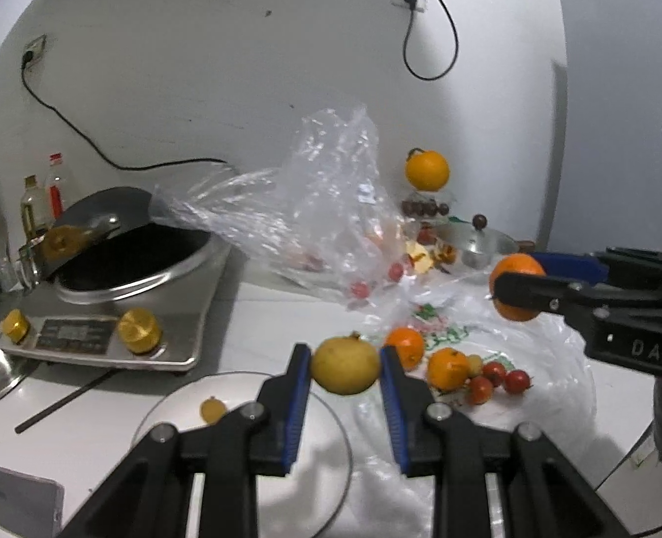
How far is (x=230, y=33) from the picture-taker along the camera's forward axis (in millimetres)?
483

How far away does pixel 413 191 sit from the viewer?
615 mm

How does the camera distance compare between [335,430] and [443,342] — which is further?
[443,342]

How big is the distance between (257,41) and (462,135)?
0.562m

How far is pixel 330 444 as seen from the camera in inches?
8.09

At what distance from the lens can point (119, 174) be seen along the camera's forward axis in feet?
1.796

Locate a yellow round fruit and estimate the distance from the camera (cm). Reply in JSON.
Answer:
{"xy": [345, 365], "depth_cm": 10.5}

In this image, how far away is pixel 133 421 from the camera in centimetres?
22.5

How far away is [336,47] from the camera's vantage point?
547 mm

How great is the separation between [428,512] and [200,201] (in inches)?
19.38

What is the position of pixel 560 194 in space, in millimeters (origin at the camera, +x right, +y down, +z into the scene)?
(573, -193, 578)

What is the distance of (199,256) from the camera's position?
1.192 feet

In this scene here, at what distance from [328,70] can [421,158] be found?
0.290m

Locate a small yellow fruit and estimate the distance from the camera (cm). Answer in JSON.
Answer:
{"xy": [212, 409], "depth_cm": 22.5}

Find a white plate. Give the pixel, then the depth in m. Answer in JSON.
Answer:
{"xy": [305, 478], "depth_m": 0.189}

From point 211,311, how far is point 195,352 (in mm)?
184

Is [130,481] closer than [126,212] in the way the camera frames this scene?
Yes

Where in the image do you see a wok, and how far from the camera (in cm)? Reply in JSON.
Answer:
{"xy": [133, 275], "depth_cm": 30.3}

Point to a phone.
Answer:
(17, 495)

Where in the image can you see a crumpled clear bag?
(325, 216)

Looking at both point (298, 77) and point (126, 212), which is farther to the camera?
point (298, 77)

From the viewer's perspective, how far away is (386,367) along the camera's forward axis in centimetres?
10.5

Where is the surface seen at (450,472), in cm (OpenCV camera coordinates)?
(2.6, 4.5, 5.2)
